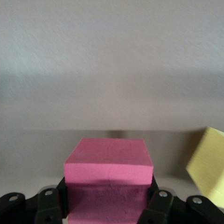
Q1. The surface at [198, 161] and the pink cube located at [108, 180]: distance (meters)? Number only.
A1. 0.12

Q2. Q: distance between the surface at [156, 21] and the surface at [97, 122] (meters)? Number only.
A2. 0.13

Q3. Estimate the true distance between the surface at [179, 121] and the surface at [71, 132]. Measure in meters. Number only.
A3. 0.13

